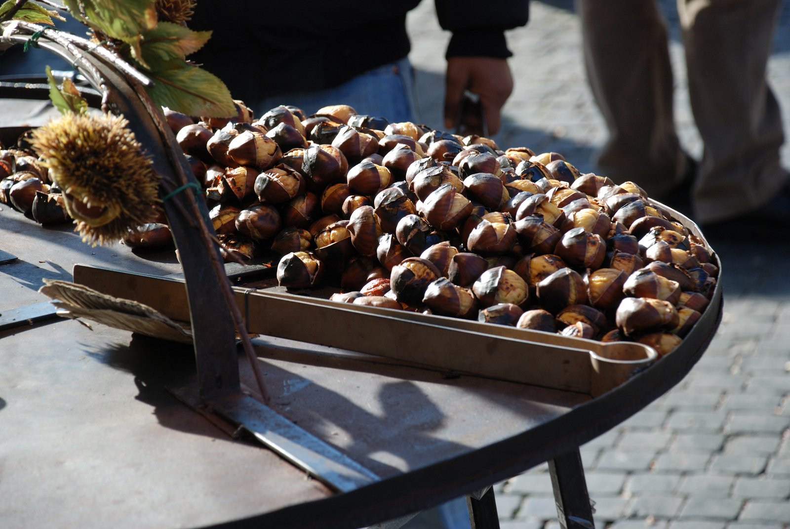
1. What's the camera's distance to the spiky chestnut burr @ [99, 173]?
~66.2 cm
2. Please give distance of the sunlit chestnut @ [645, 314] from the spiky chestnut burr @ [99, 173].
~31.2 cm
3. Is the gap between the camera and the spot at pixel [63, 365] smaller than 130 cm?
yes
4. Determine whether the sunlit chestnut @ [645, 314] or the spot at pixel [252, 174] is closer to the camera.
the sunlit chestnut @ [645, 314]
